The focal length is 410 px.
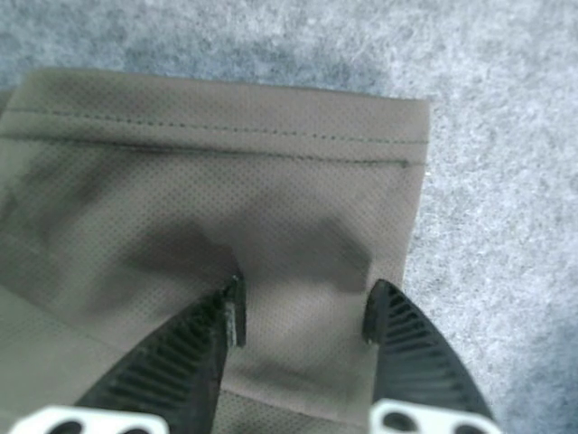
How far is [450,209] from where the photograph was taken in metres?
0.144

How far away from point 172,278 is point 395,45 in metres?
0.098

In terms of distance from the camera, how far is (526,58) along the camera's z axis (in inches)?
5.16

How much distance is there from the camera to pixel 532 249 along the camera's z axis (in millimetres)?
148

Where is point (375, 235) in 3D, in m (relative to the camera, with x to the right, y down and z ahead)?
(0.028, 0.007, 0.124)

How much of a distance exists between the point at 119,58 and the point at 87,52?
10 millimetres

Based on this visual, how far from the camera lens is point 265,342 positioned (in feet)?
0.422

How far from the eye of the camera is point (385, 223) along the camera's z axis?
124 mm

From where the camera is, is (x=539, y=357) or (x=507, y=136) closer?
(x=507, y=136)

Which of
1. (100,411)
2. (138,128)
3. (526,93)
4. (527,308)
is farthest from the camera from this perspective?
(527,308)

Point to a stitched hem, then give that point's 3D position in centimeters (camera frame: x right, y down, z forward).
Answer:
[225,127], at (-1.5, -2.3, 11.1)

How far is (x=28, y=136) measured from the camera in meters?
0.110

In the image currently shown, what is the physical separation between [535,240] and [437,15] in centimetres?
8.5

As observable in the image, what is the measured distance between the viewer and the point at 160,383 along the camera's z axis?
0.281 feet

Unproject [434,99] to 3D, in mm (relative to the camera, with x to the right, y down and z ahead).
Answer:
(49, -36, 133)

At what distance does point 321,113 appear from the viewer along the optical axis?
11.4 cm

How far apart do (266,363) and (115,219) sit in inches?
2.50

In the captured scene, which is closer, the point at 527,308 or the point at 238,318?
the point at 238,318
